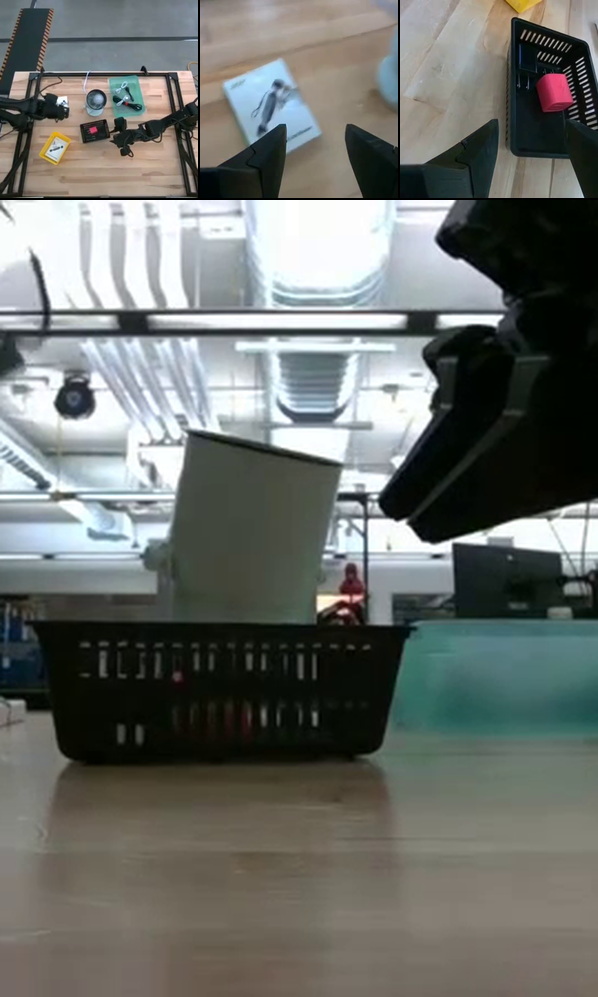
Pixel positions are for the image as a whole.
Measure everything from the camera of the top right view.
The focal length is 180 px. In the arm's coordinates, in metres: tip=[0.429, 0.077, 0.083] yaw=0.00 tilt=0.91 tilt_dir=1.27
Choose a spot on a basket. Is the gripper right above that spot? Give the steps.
Basket: pixel (533, 132)
Where the gripper would land: (513, 145)
Gap right in the image ~ 0.042 m
Gap up in the image ~ 0.031 m
Image right, in the arm's axes = (cos(yaw), sin(yaw)) = (cos(0.00), sin(0.00)) = (1.000, 0.000)
Image up, in the arm's axes = (-sin(yaw), cos(yaw)) = (0.000, 1.000)
Move = gap right * image right + gap up * image up = 0.042 * (1.000, 0.000) + 0.031 * (0.000, 1.000) = (0.042, 0.031) m
Goal = tip + move = (0.429, 0.077) + (0.042, 0.031) = (0.471, 0.108) m
Length of the move = sqrt(0.042**2 + 0.031**2) = 0.052 m
Lined up (within 0.02 m)? 0.052 >= 0.02, so no
